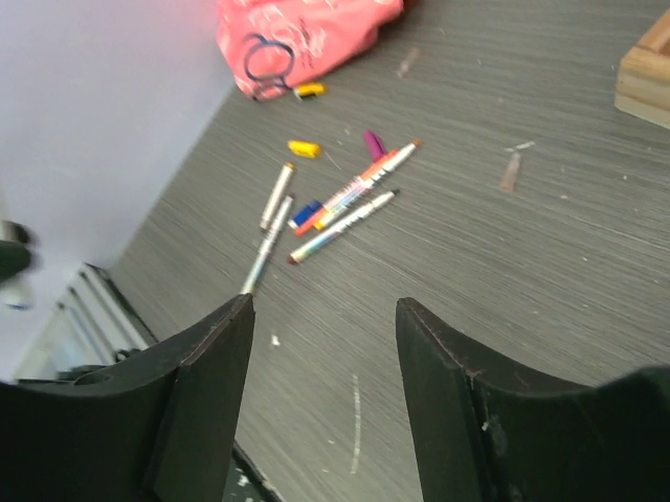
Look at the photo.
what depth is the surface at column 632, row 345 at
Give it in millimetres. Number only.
271

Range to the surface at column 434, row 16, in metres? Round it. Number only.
0.46

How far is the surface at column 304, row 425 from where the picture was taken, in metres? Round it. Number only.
0.37

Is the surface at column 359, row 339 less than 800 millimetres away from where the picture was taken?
yes

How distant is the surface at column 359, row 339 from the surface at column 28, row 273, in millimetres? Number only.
255

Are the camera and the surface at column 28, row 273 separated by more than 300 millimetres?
no

